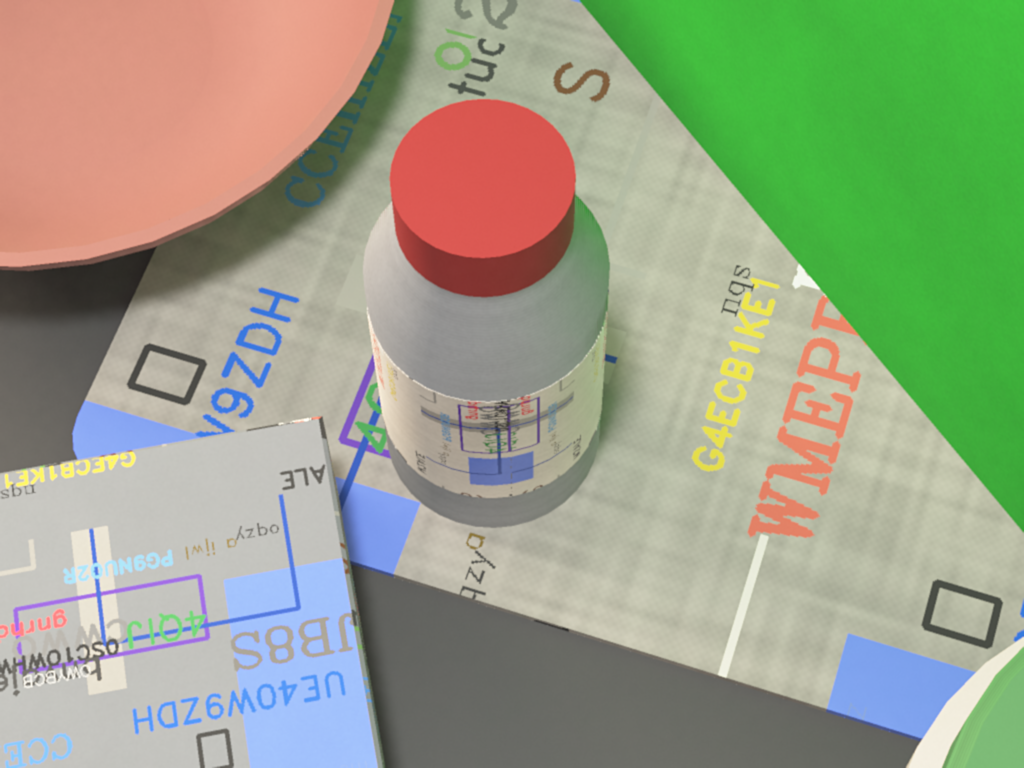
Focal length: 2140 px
1. i need the depth for the spot at (234, 643)
Report lengths in mm.
376 mm.
2. which one closer to camera, the bottle at (488, 315) or the spot at (664, 671)?
The bottle at (488, 315).
3. What is the depth value of the spot at (747, 748) (mm)?
402 mm.
4. Could you work out the distance between the spot at (234, 643) and the bottle at (488, 315) (mm)?
76 mm.
5. How far does the spot at (329, 621) lie from the point of view of this shot (mm)?
377 mm.
6. Find out if the spot at (685, 108) is farther than 1000 mm from the camera
No.
